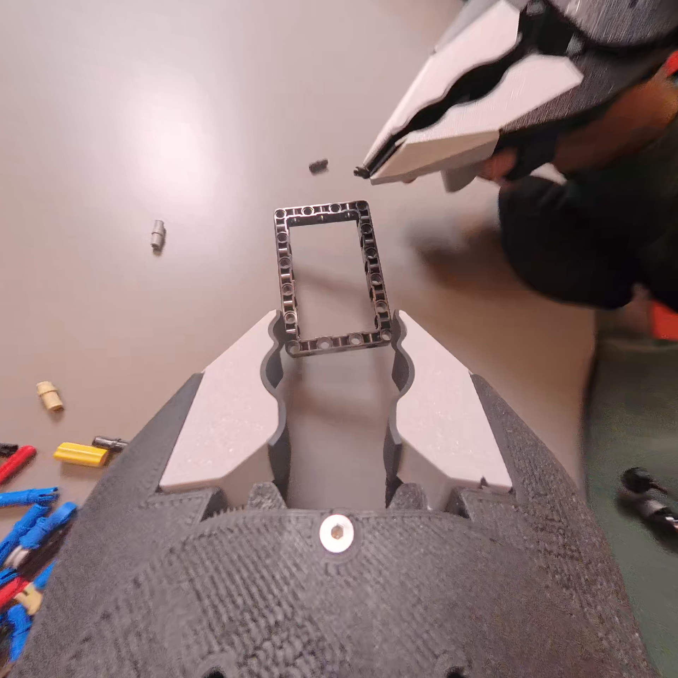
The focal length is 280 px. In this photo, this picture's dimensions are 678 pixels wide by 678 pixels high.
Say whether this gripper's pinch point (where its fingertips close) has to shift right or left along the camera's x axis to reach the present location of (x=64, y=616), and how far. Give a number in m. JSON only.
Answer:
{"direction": "left", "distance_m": 0.042}

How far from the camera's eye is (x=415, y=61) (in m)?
0.316

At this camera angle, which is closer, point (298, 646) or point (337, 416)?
point (298, 646)

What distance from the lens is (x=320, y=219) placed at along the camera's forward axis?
16.7 centimetres

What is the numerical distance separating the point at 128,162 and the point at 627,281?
42.2 cm

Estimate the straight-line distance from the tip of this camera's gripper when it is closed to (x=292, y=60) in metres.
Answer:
0.251

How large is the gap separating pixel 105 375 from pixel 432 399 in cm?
14.6

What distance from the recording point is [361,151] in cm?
24.2

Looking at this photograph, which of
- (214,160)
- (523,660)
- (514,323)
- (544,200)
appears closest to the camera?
(523,660)

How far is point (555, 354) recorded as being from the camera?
24.6cm

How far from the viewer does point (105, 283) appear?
0.146 metres

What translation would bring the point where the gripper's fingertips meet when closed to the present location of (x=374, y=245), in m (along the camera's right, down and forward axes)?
(0.020, -0.038, 0.007)

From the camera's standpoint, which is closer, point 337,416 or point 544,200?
point 337,416

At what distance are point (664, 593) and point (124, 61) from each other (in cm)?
44.8

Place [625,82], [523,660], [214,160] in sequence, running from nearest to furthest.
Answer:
[523,660]
[625,82]
[214,160]

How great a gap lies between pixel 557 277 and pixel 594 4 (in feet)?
0.586

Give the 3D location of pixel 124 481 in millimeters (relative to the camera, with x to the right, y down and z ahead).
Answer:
(-47, 31, 62)

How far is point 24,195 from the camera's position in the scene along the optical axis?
5.76 inches

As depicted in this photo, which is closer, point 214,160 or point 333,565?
point 333,565

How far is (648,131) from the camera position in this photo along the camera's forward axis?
0.617 ft

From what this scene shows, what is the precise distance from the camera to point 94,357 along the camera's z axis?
5.30 inches

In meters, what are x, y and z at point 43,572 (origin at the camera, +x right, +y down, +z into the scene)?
(-0.108, 0.086, 0.105)

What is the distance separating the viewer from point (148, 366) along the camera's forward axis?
141 mm

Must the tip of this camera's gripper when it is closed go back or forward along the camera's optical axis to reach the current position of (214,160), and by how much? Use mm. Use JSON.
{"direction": "forward", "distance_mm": 38}

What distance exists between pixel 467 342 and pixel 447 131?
13.7 centimetres

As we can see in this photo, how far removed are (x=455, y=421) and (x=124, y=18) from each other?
1.099 feet

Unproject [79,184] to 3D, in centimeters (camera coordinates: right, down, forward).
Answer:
(-14.3, -8.5, 15.7)
